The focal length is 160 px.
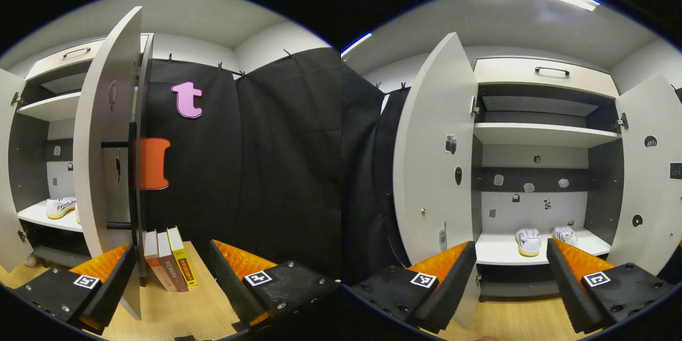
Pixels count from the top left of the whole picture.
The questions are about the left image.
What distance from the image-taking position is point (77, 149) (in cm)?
10.8

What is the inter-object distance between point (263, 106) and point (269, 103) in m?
0.05

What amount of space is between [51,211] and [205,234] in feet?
2.81

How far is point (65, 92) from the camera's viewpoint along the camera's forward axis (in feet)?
1.82

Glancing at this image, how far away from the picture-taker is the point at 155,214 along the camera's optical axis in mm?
821

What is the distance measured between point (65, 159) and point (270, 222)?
117.1 centimetres

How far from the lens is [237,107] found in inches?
33.90

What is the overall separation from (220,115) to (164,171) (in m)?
0.53

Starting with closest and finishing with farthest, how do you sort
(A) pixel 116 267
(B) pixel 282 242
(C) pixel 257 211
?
(A) pixel 116 267, (B) pixel 282 242, (C) pixel 257 211

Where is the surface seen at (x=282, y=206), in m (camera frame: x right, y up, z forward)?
(0.601, -0.214, 0.619)

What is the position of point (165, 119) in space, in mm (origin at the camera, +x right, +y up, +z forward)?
(-27, 320, 800)

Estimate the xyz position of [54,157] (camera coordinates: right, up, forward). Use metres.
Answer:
(-0.606, 0.082, 0.614)

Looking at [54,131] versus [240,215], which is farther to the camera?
[240,215]

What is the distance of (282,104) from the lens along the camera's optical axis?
1.985ft

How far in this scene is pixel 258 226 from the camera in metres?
0.74

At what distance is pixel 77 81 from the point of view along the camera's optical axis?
48.6 cm

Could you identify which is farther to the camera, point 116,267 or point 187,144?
point 187,144

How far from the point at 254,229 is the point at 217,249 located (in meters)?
0.86

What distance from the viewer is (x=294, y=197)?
1.858ft

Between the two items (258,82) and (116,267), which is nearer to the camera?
(116,267)

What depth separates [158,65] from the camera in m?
0.79

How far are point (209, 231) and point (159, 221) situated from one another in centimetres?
33.4

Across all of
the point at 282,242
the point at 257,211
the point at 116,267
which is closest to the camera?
the point at 116,267
